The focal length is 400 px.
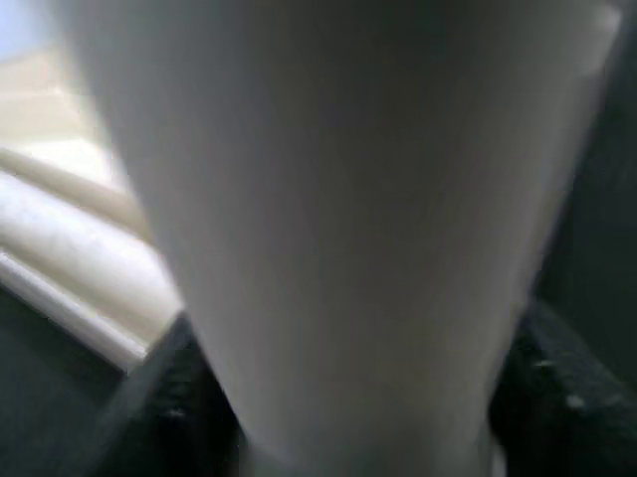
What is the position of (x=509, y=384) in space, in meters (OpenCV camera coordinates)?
(0.030, 0.023, 0.064)

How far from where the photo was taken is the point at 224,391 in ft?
0.209

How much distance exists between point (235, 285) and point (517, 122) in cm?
3.8

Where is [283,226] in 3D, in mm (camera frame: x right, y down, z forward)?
(-4, -1, 47)

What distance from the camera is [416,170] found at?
4.3 centimetres

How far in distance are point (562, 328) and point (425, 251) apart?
0.035 metres

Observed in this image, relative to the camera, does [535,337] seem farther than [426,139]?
Yes

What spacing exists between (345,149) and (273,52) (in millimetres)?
12

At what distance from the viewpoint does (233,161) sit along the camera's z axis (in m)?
0.045

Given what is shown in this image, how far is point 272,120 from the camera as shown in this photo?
0.135ft

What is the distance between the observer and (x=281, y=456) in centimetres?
6.1

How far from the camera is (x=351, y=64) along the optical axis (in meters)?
0.038

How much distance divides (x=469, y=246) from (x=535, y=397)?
1.23 inches

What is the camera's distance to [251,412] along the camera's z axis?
6.0 centimetres

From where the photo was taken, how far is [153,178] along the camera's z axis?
54 mm

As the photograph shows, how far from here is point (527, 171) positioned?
4.7 cm

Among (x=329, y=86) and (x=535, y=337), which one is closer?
(x=329, y=86)

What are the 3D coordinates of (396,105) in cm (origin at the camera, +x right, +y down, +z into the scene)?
(0.8, -1.3, 4.0)

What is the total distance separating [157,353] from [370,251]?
41mm
